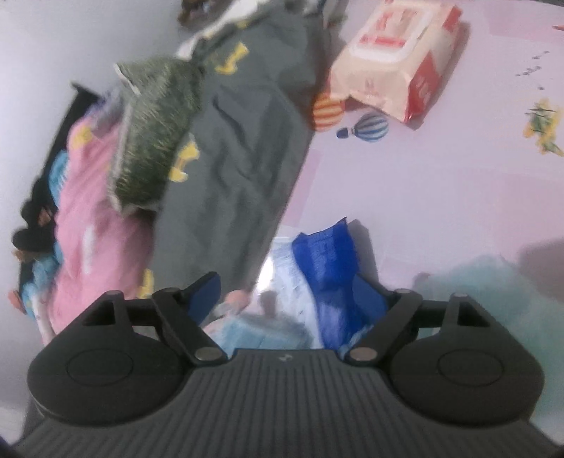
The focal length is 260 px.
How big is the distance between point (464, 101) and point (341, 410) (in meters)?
0.29

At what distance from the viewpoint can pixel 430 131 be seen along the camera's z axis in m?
0.23

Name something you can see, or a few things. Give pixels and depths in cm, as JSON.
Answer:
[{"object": "blue packet", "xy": [328, 261], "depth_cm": 21.8}]

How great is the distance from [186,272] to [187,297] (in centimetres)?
23.0

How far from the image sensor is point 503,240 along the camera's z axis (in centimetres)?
16.4

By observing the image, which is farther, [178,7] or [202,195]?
[178,7]

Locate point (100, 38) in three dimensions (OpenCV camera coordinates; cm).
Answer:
(-164.7, -158.6, 143.5)

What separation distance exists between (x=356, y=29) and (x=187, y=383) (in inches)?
16.92

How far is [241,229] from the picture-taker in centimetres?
29.6

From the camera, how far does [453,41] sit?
199mm

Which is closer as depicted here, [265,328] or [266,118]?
[265,328]

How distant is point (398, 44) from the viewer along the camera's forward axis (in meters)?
0.21

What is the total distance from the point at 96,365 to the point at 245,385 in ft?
0.12

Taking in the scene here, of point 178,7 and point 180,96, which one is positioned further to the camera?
point 178,7

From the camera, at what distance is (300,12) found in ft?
0.96

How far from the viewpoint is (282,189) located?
0.30 metres

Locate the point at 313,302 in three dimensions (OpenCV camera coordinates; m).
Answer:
(0.023, 0.072, 0.216)

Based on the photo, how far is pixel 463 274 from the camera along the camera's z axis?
0.18 meters
